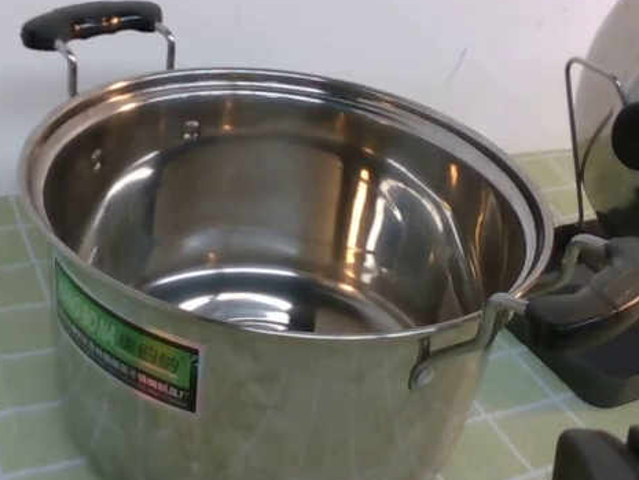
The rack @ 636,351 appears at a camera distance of 53 centimeters.
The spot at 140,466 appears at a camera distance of 36 centimeters.
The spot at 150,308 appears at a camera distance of 30 centimeters.
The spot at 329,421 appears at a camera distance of 33 centimeters.
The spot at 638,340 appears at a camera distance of 54 centimeters.
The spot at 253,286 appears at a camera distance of 53 centimeters.
